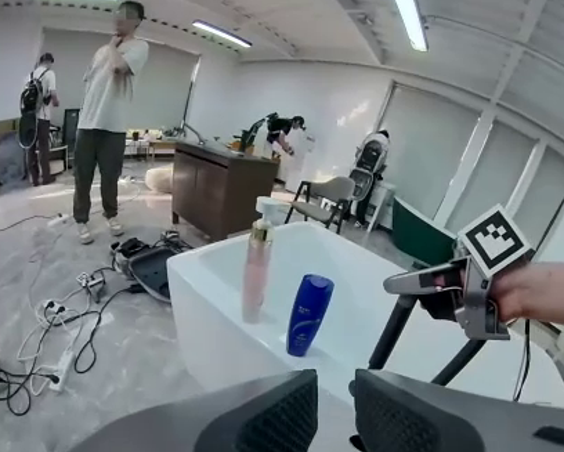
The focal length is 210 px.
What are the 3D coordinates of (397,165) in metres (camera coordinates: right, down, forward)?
(1.967, -1.155, 3.338)

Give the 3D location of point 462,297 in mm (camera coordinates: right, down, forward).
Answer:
(241, 91, 204)

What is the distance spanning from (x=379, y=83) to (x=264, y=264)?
4248mm

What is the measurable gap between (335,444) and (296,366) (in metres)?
0.26

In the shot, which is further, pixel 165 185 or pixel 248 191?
pixel 165 185

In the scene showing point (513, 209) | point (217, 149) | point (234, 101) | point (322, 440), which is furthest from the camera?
point (234, 101)

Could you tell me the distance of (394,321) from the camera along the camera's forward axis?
25.4 centimetres

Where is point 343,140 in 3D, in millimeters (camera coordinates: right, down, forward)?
(1082, -1642, 3774)

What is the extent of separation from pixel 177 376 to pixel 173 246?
1020 millimetres

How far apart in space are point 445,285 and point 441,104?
161.83 inches

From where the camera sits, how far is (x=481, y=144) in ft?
7.77

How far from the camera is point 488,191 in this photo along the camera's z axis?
2403mm

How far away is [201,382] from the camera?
709 mm

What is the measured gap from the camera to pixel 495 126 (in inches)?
87.22

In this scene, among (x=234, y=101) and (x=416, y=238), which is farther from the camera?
(x=234, y=101)

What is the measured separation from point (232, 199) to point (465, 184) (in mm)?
3449

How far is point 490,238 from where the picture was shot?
0.533ft

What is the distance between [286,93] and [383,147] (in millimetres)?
2724

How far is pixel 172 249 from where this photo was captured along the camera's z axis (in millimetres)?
1397

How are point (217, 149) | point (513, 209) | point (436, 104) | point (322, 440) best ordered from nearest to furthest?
point (322, 440)
point (217, 149)
point (513, 209)
point (436, 104)

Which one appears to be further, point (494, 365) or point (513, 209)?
point (513, 209)

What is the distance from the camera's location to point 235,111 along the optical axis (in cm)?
524.9

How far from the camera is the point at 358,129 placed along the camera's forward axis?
357.7cm
